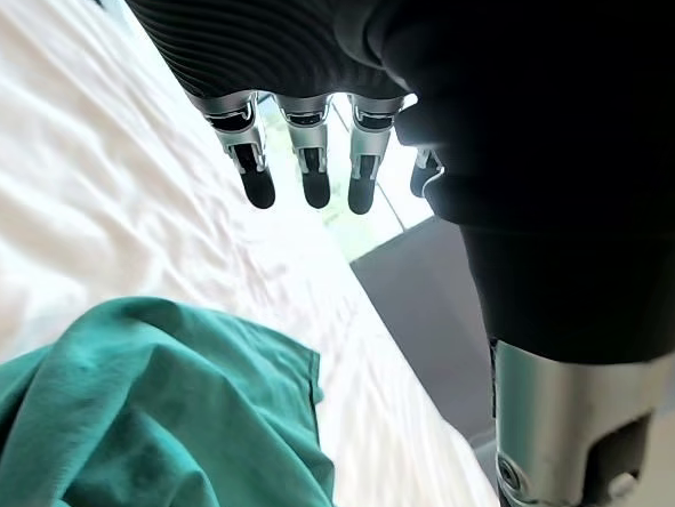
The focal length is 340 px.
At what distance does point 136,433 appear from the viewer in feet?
0.453

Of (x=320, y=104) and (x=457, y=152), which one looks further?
(x=320, y=104)

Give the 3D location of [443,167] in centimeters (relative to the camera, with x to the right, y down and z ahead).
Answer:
(2.0, -1.6, 6.4)

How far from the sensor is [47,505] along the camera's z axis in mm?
99

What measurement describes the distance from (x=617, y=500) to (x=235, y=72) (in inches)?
5.09

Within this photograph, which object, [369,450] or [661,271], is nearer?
[661,271]

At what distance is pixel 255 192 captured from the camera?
0.546 feet

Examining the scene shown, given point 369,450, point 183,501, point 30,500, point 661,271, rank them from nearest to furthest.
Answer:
point 661,271
point 30,500
point 183,501
point 369,450

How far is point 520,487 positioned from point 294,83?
0.111m

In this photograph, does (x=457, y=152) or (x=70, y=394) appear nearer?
(x=457, y=152)

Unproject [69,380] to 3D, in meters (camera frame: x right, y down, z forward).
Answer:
(-0.097, 0.046, 0.126)

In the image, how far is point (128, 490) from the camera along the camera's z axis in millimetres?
129

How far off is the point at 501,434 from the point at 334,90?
0.308 ft

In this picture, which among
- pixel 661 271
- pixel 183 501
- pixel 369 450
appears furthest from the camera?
pixel 369 450

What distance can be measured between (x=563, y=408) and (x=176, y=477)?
0.467 feet

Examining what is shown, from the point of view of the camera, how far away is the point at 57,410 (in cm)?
11.7

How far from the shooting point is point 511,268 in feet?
0.198

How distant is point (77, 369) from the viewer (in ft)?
0.432

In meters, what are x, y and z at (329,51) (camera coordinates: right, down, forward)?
(-0.002, -0.044, 0.078)

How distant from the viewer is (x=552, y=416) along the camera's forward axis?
0.214 ft

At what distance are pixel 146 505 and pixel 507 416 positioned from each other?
0.448 ft

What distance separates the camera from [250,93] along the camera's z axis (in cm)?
10.0
